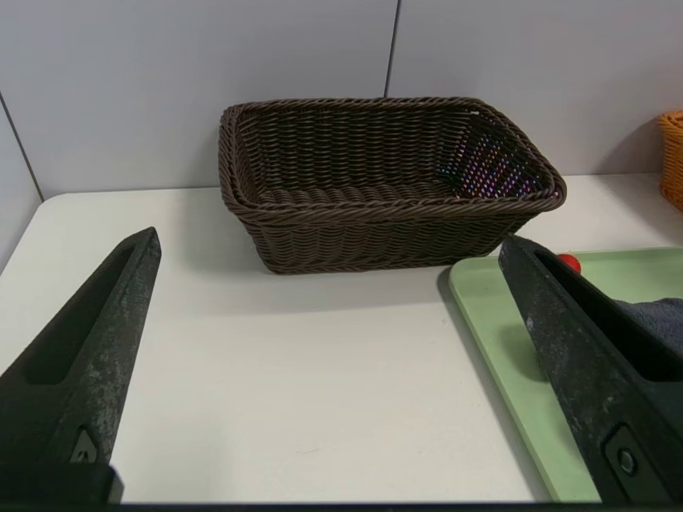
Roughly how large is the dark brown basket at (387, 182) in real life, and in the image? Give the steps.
Physical size ≈ 29.0 cm
Edge pixels: (221, 189), (559, 176)
Apparent size = √((559 − 221)² + (189 − 176)²) = 338 px
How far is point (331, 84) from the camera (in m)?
0.490
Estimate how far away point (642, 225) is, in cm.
51.4
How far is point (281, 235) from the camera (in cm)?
38.4
